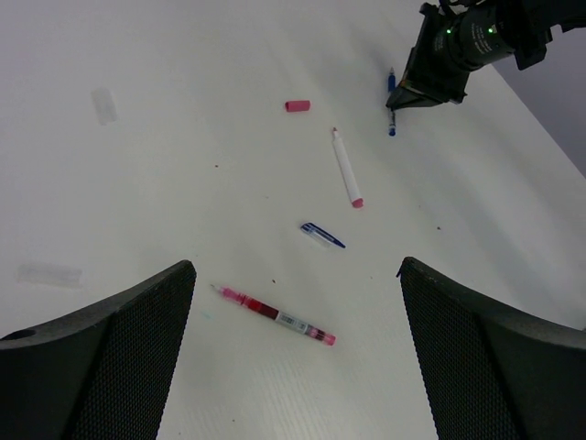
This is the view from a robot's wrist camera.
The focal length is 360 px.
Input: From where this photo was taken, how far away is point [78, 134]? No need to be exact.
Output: 14 inches.
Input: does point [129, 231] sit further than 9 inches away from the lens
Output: Yes.
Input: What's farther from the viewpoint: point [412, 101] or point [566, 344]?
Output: Point [412, 101].
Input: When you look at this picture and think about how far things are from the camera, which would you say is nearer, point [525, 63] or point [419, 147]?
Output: Point [525, 63].
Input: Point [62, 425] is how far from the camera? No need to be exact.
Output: 3 inches.
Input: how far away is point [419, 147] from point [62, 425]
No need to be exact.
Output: 19 inches.
